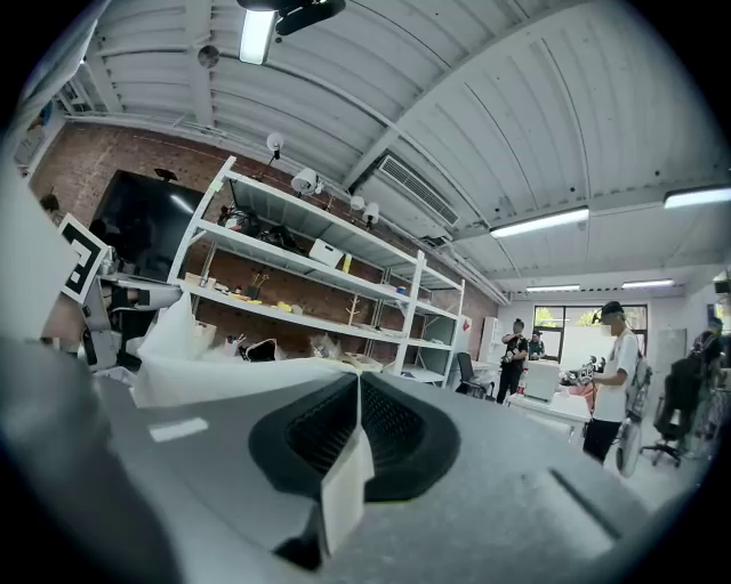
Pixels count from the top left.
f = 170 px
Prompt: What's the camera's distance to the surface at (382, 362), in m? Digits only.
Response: 2.33

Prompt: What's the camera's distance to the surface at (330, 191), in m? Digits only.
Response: 1.98

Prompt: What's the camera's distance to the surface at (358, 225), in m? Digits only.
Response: 2.19

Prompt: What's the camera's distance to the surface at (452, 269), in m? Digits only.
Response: 3.29

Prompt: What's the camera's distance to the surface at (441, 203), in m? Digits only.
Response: 1.85

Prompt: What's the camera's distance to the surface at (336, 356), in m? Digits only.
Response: 1.40

